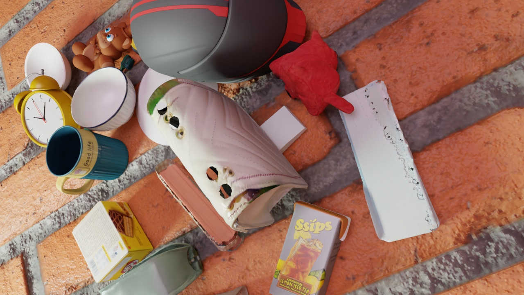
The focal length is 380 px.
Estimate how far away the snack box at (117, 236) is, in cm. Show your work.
Endpoints: (93, 207), (129, 269)
Real span ≈ 12.0 cm
Span in pixels = √((129 − 93)² + (269 − 207)²) = 72 px
Distance from the camera = focal length × real span / span in pixels = 380 × 12.0 / 72 = 63.3 cm
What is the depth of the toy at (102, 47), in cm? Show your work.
Endpoints: (73, 63), (131, 36)
Real span ≈ 12.2 cm
Span in pixels = √((131 − 73)² + (63 − 36)²) = 64 px
Distance from the camera = focal length × real span / span in pixels = 380 × 12.2 / 64 = 72.4 cm
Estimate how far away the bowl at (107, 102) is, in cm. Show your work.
Endpoints: (71, 99), (135, 99)
Real span ≈ 11.4 cm
Span in pixels = 135 − 71 = 64 px
Distance from the camera = focal length × real span / span in pixels = 380 × 11.4 / 64 = 67.7 cm
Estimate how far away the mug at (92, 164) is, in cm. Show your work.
Endpoints: (45, 160), (128, 160)
Real span ≈ 14.3 cm
Span in pixels = 128 − 45 = 83 px
Distance from the camera = focal length × real span / span in pixels = 380 × 14.3 / 83 = 65.5 cm
